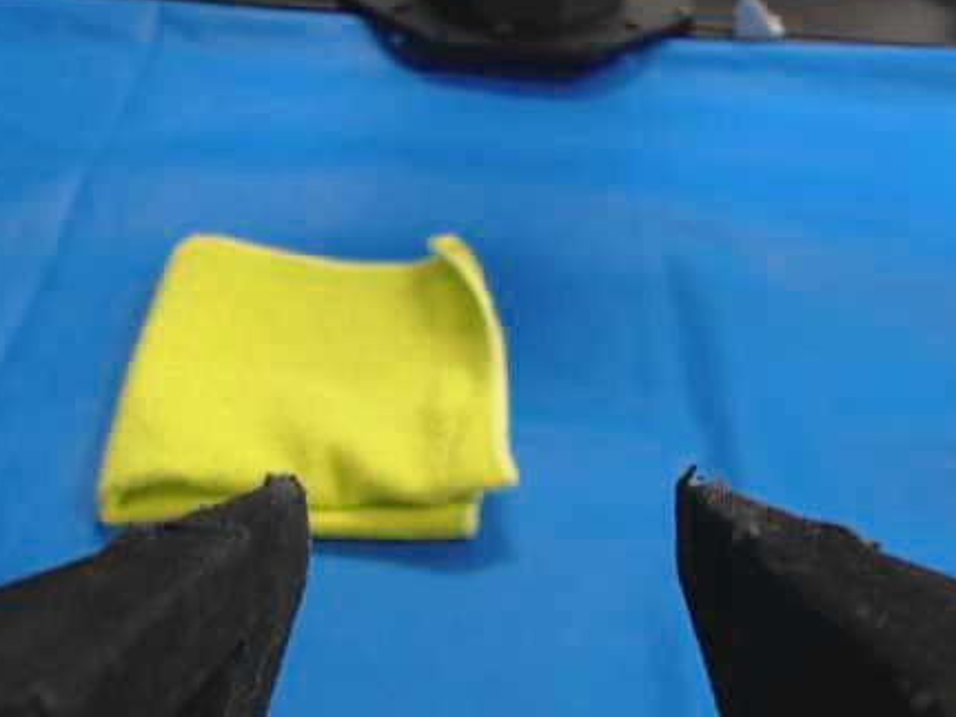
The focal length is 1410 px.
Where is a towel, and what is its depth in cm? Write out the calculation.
Position in the image: (347, 378)
Opposite edges: (125, 387), (506, 387)
Apparent size = 506 - 125 = 381 px
Real size ~ 14.2 cm
Depth = focal length * real size / apparent size = 1410 * 14.2 / 381 = 52.6 cm
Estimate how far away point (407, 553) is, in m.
0.492
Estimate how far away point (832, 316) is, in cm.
62.2
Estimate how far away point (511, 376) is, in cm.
57.4
